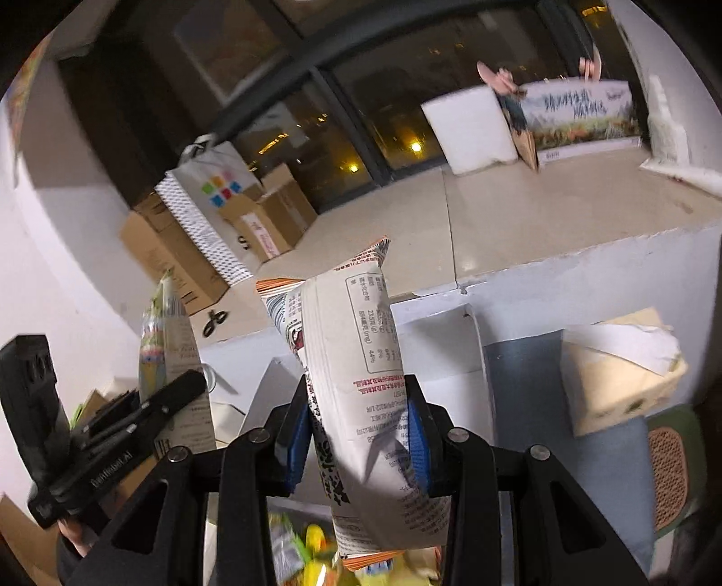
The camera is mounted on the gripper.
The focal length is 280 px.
What depth does the camera see the patterned snack bag @ (356,383) at?
0.092 meters

I'm wondering how far the surface at (249,382) is from the patterned snack bag @ (356,383).
0.613 meters

Looking at this photo, what's the depth of the surface at (309,325)?
0.105 meters

Estimate depth: the surface at (423,246).
0.393 meters

Which is further into the scene, the surface at (249,382) or the surface at (439,390)?
The surface at (249,382)

